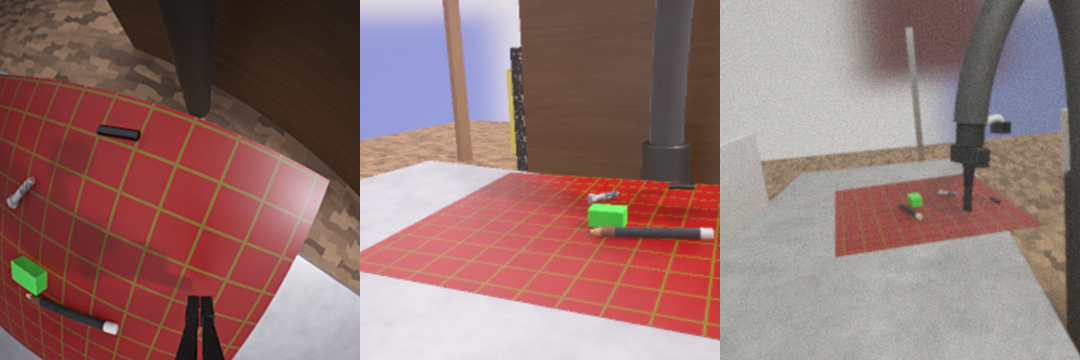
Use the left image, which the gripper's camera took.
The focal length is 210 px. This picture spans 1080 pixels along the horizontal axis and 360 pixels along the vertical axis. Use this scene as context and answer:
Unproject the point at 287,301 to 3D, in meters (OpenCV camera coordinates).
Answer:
(0.094, 0.107, 0.145)

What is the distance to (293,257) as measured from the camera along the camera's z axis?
14.5 cm

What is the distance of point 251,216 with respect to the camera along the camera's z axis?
14.9cm

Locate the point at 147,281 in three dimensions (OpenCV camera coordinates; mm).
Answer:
(-29, 84, 160)

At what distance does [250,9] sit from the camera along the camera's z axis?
0.302 metres

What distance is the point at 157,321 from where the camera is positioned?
160 mm

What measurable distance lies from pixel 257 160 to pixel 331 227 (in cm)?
84.3

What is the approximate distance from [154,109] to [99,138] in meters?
0.051

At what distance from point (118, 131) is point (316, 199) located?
0.543ft

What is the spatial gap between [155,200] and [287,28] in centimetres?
40.1

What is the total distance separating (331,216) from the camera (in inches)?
28.06

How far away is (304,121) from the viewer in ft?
1.861

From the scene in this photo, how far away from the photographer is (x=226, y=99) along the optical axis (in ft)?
2.515

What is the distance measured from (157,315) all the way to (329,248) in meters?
0.891

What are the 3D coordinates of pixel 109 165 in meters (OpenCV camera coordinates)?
(-0.057, -0.013, 0.163)

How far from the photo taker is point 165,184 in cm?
15.7

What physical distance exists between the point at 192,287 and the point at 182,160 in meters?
0.103

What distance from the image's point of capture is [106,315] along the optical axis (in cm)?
16.6
